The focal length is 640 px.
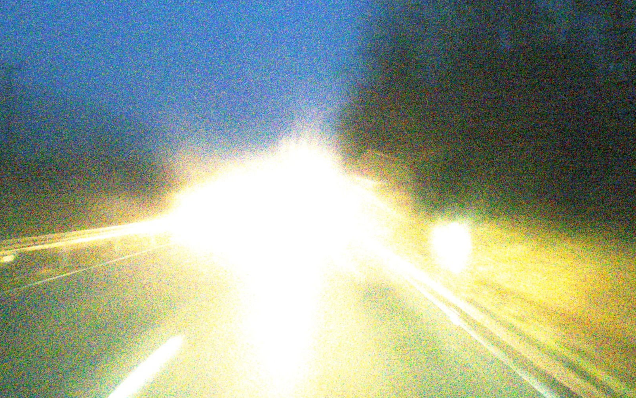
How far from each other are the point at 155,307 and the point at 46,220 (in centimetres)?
3706

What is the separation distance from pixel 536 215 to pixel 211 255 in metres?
8.73

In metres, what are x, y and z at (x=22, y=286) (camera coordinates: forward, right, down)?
(11.16, -5.09, 1.45)

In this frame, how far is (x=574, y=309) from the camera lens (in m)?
7.91

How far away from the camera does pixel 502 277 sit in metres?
11.3

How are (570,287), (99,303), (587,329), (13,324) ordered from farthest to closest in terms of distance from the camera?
(99,303) → (570,287) → (13,324) → (587,329)

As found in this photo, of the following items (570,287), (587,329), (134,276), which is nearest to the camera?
(587,329)

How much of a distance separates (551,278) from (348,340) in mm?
4186

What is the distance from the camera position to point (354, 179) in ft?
235

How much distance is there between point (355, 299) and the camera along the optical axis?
10088 mm

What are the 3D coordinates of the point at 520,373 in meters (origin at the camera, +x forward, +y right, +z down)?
(6.02, 1.92, 1.57)

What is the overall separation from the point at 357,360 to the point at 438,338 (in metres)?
1.23

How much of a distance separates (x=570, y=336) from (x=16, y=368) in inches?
213

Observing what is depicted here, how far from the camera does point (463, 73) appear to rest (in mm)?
25157

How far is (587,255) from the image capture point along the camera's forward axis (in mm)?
9746

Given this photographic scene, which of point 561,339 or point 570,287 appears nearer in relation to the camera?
point 561,339

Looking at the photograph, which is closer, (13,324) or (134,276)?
(13,324)

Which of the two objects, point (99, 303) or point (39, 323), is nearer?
point (39, 323)

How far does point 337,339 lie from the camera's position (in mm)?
7201

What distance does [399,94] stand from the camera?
29910 mm

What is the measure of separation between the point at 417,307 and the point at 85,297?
5193 mm

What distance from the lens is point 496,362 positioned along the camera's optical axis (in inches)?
244

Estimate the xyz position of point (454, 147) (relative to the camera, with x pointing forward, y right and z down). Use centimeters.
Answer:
(3047, 654, -235)
